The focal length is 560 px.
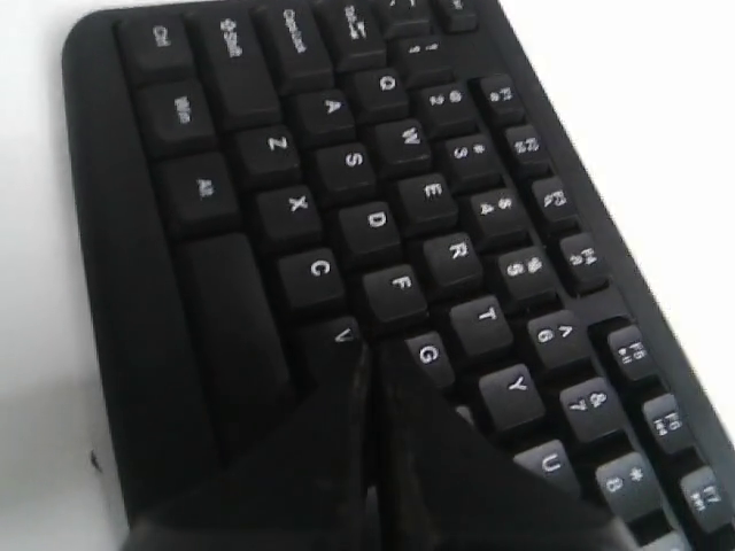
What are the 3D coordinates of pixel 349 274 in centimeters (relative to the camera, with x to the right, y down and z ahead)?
(-0.4, 0.6, 14.5)

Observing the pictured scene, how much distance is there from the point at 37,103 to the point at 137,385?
88 millimetres

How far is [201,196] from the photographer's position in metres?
0.144

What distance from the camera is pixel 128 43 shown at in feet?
0.518

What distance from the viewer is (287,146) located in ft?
0.508

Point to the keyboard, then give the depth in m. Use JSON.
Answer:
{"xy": [230, 287], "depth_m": 0.136}

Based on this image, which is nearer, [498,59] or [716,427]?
[716,427]

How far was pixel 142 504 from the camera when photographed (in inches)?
4.69

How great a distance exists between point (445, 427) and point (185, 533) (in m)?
0.041

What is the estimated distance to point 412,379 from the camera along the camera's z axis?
0.317 ft

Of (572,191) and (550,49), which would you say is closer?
(572,191)

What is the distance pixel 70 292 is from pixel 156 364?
34mm

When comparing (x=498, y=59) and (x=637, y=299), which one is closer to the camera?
(x=637, y=299)

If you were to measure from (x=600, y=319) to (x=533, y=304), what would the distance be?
2.1 centimetres

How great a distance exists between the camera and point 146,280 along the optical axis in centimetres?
13.5

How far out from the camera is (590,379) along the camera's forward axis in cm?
14.8

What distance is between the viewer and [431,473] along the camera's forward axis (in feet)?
0.219

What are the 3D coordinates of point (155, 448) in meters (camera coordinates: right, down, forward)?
(-0.045, 0.042, 0.122)
